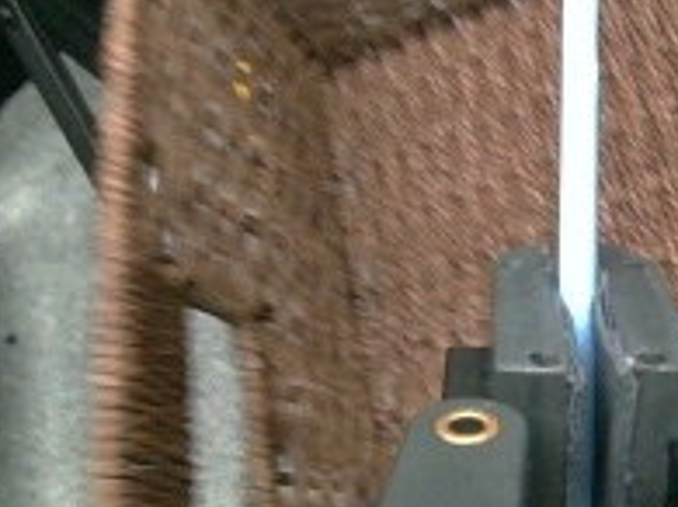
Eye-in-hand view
If I'm looking through this camera, how far away is the surface at (502,470)? Report lengths in mm. Answer in JSON.
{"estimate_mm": 66}
Camera distance of the surface at (314,289)? Report lengths in mm. Answer in JSON.
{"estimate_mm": 247}
I'd like the distance from the camera to the surface at (67,213). Report lengths in mm. Answer in JSON.
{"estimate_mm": 1264}
The surface at (130,404) is it farther from camera than the surface at (498,22)? Answer in JSON.
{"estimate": false}
Find the depth of the surface at (328,144). Report lengths in mm. Answer in JSON.
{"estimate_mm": 300}
